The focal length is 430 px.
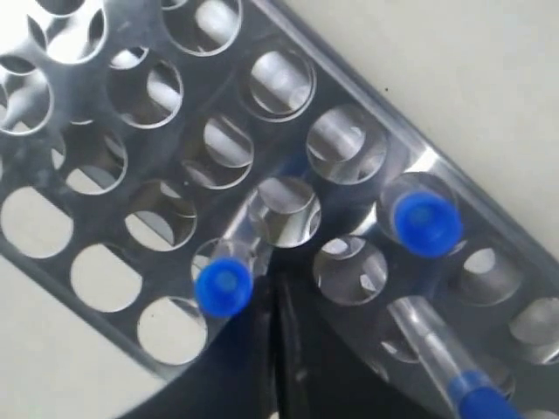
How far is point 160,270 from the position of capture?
0.432ft

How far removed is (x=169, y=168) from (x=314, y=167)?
0.042m

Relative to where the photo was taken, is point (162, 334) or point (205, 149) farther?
point (162, 334)

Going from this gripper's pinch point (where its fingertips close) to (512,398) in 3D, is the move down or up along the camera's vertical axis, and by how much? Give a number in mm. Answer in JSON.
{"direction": "down", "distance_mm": 31}

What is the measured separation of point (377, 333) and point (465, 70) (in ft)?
0.415

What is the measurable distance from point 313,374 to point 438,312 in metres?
0.070

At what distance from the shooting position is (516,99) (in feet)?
0.636

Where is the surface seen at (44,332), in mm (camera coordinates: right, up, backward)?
(-125, -75, -232)

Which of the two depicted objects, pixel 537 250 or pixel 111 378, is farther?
pixel 111 378

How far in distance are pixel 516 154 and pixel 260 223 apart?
13.7 centimetres

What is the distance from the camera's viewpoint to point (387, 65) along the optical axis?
19.5 cm

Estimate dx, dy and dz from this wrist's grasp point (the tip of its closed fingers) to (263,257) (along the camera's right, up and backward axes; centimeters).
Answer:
(-0.4, 1.2, -0.8)

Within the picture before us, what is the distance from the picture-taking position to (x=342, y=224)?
12.4 cm

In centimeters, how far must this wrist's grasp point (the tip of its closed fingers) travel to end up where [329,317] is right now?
2.0

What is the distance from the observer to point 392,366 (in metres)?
0.132

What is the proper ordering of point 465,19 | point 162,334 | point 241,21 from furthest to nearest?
point 162,334, point 465,19, point 241,21

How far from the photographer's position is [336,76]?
11.4 centimetres

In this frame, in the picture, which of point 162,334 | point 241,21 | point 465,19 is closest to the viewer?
point 241,21

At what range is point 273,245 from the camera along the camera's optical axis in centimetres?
12.8

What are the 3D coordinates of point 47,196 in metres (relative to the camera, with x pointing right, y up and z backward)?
(-0.067, -0.002, -0.127)

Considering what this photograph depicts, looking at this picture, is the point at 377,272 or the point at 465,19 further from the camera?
the point at 465,19

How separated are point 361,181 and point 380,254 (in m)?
0.023

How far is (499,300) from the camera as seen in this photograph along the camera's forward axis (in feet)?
0.408

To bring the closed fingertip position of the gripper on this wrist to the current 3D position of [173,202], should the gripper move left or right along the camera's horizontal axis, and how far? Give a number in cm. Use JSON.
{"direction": "left", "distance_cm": 3.1}

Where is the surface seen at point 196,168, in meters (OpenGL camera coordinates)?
(-0.024, 0.007, -0.125)

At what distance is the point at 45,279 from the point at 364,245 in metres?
0.096

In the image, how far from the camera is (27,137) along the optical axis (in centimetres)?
12.3
